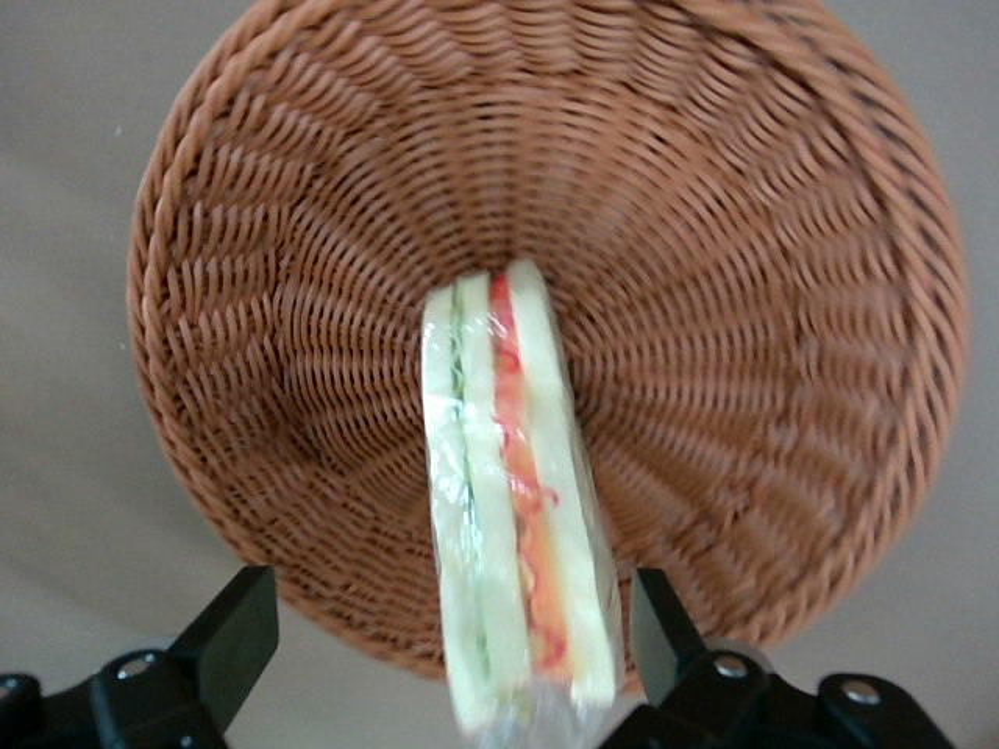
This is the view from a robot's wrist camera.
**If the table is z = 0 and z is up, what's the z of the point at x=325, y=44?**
Approximately 1.6 inches

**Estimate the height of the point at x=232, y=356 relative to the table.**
Approximately 1.0 inches

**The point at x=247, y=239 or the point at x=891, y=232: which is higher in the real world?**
The point at x=891, y=232

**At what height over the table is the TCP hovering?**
Approximately 4.8 inches

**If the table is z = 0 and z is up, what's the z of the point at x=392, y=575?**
Approximately 1.0 inches

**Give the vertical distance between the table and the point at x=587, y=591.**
Approximately 4.1 inches

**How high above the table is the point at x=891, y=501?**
Approximately 2.1 inches

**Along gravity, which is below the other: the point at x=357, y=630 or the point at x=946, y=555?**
The point at x=946, y=555

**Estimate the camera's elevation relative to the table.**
Approximately 9.8 inches

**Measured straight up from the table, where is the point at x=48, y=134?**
Approximately 0.0 inches

